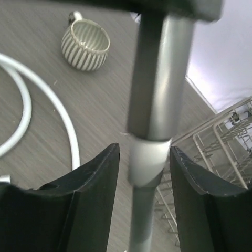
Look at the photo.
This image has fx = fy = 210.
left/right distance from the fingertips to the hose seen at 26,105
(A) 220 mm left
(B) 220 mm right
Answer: A
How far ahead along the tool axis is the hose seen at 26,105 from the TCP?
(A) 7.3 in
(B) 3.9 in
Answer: A
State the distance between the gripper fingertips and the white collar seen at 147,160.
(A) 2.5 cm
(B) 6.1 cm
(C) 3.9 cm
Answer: C
